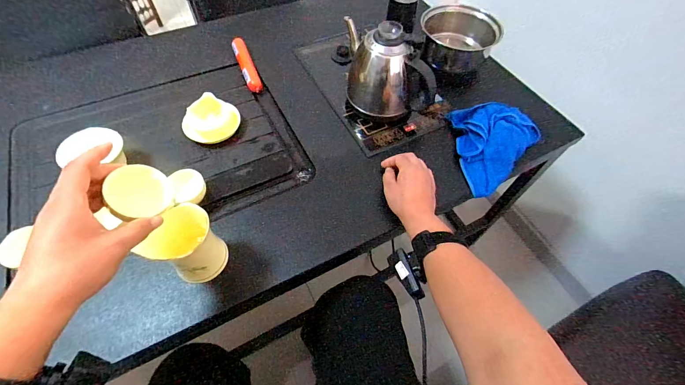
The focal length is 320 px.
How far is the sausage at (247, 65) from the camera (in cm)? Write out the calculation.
Edges: (234, 37), (258, 94)
Actual size: about 13.6 cm
Apparent size = sqrt((258 - 234)^2 + (94 - 37)^2) = 62 px
Depth = focal length * actual size / apparent size = 320 * 13.6 / 62 = 70.2 cm
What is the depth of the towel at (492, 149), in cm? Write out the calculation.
Edges: (465, 108), (491, 195)
Actual size: about 17.2 cm
Apparent size = sqrt((491 - 465)^2 + (195 - 108)^2) = 91 px
Depth = focal length * actual size / apparent size = 320 * 17.2 / 91 = 60.5 cm
